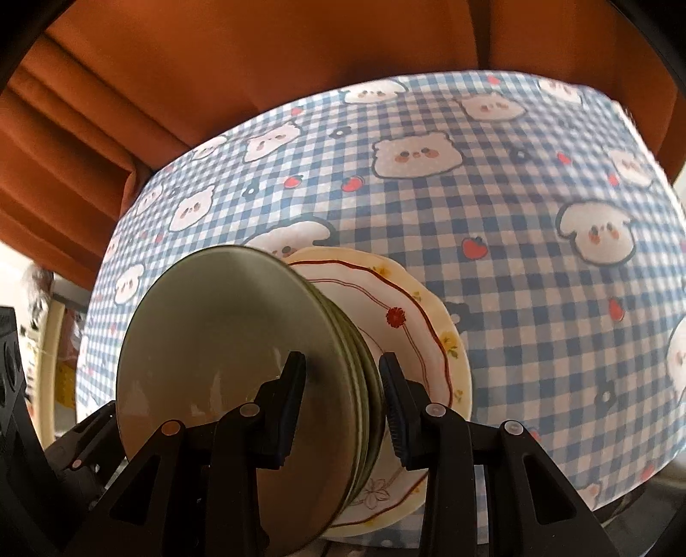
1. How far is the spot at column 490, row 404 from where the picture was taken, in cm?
15.6
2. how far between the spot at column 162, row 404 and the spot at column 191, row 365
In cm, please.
3.0
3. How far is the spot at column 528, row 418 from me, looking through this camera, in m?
0.141
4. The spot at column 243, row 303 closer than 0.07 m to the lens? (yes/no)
no
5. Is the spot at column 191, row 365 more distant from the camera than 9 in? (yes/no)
no
